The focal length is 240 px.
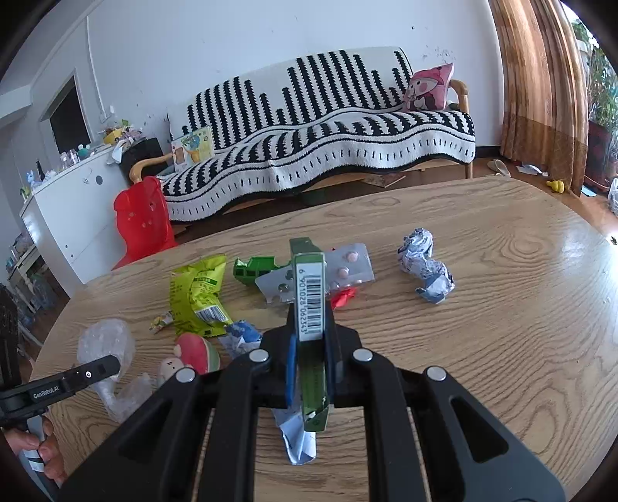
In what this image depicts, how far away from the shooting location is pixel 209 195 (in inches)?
35.93

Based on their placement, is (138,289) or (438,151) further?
(438,151)

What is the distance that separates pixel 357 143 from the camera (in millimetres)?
814

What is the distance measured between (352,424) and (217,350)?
0.144m

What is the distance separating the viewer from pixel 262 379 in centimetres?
7.3

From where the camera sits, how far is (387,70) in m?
1.071

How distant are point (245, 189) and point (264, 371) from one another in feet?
3.007

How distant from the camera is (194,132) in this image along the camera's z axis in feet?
4.015

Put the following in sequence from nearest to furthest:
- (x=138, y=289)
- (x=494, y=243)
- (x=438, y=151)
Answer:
1. (x=494, y=243)
2. (x=138, y=289)
3. (x=438, y=151)

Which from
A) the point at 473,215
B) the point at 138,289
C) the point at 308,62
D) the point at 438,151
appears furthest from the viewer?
the point at 308,62

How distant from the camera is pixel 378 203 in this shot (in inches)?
13.85

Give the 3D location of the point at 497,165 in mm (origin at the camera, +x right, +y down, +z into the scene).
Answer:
(1401, -661, 1277)

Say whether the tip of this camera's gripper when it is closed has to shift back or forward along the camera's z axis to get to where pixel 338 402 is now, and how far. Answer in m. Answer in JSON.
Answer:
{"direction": "back", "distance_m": 0.061}

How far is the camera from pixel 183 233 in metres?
1.030

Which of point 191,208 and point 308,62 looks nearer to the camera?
point 191,208

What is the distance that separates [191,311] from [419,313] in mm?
211

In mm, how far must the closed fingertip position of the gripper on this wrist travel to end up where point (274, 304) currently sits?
118

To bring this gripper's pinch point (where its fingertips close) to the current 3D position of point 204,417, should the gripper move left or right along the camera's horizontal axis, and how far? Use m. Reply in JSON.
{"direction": "left", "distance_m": 0.037}

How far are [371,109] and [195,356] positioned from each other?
56.23 inches

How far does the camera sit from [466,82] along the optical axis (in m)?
1.180

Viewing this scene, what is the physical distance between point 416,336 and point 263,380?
0.144 m

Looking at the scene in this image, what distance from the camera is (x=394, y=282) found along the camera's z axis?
0.733 feet

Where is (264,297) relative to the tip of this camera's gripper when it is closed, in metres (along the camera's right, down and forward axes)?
(-0.051, 0.011, 0.122)

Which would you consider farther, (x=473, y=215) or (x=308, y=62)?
(x=308, y=62)

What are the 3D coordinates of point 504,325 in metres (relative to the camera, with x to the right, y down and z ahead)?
(0.166, 0.062, 0.146)

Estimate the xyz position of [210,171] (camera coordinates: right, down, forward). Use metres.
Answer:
(-0.420, -0.346, 0.894)

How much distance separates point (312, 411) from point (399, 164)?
0.930 m
